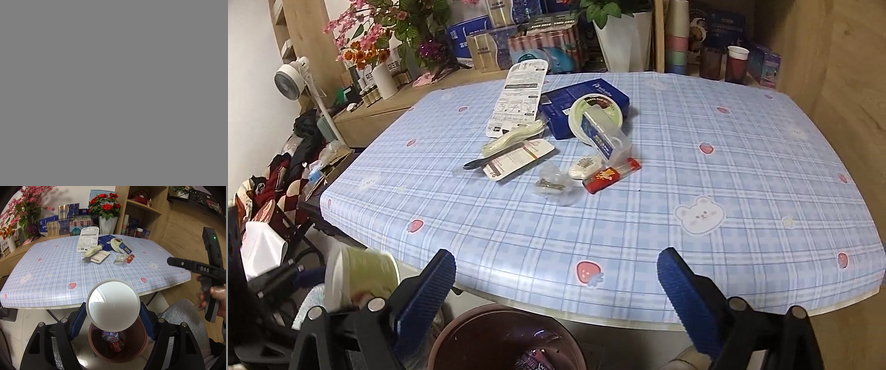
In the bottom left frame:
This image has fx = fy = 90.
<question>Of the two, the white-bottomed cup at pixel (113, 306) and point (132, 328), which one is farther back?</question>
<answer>Point (132, 328).</answer>
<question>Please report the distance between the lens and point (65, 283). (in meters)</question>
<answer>0.254 meters.</answer>
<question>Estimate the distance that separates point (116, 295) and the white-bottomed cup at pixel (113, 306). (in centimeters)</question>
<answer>1.4 centimeters.</answer>
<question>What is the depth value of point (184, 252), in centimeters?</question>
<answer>58.3 centimeters.</answer>
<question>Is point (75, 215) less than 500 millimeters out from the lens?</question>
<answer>No.</answer>
